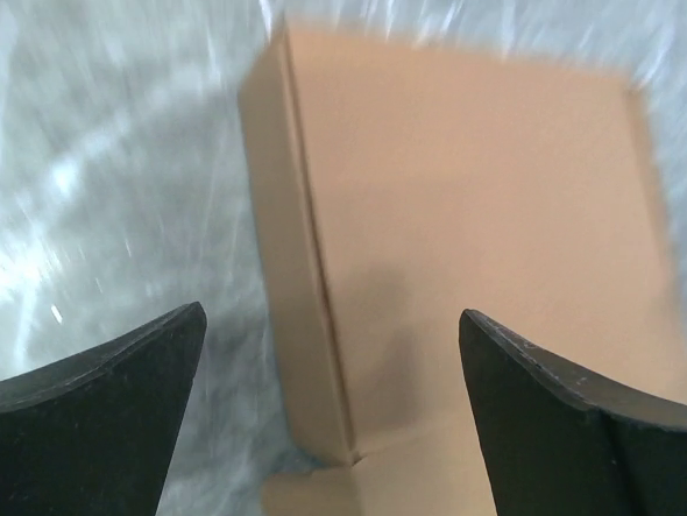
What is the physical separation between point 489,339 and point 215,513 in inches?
6.69

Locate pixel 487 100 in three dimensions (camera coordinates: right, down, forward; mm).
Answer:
(76, -83, 239)

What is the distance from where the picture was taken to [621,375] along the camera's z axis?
10.02 inches

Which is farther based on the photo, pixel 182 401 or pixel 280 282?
pixel 280 282

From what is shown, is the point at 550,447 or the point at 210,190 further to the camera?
the point at 210,190

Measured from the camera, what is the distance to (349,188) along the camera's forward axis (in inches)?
7.61

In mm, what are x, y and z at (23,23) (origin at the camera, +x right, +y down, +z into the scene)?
(-140, -103, 201)

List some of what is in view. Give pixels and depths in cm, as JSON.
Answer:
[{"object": "box", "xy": [466, 225], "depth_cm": 21.9}]

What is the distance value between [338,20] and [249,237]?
5.81 inches

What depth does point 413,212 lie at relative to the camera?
0.21m

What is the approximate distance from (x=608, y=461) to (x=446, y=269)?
148 mm

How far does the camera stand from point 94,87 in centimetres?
21.1

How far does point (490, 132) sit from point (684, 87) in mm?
387

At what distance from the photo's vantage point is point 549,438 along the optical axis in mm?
81

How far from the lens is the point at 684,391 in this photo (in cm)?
28.1

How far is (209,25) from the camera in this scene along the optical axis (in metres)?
0.24

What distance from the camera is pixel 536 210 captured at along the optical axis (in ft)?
0.80

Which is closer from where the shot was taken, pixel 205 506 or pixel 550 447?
pixel 550 447
